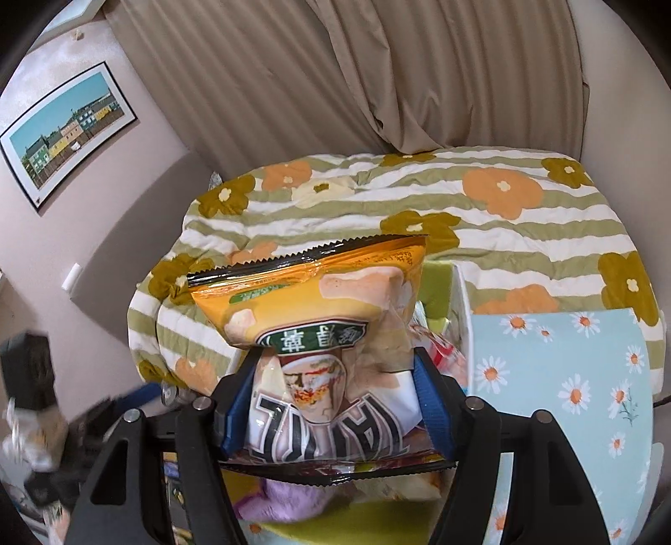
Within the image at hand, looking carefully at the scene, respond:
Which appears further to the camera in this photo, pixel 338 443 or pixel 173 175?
pixel 173 175

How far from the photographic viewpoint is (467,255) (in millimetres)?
602

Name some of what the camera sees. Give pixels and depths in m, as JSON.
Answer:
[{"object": "orange snack bag", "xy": [331, 293], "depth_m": 0.084}]

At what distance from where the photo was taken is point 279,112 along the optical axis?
104.3 cm

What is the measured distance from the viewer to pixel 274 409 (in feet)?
0.264

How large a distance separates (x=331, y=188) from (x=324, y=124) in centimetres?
45.0

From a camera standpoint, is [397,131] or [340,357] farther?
[397,131]

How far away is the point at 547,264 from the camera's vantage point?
1.661ft

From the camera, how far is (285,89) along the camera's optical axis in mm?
932

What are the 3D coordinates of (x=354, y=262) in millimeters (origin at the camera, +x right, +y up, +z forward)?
(7, 9, 91)

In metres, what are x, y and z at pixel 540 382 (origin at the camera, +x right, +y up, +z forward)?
(0.272, -0.129, 0.244)

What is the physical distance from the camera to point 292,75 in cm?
86.5

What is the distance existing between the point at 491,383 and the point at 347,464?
28.1cm

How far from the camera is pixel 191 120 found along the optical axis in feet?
3.370

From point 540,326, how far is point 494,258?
1.108ft

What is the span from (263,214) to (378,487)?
1.027 metres

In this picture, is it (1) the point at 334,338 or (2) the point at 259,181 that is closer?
(1) the point at 334,338

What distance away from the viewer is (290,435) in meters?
0.076
